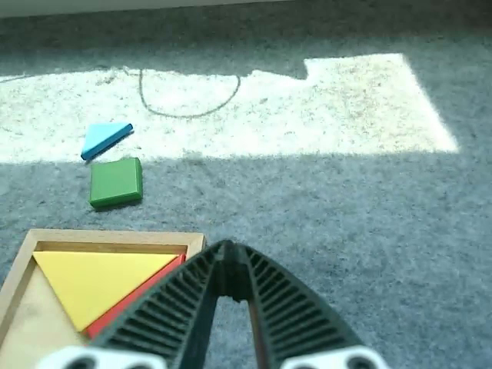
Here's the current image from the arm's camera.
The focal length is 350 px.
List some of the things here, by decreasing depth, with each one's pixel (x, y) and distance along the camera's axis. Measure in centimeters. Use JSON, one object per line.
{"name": "blue triangle block", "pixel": [99, 137], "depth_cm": 28.1}
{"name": "green square block", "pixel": [114, 183], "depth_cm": 25.3}
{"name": "yellow triangle block", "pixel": [87, 285], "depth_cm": 20.9}
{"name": "wooden tray", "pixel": [34, 324], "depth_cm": 20.4}

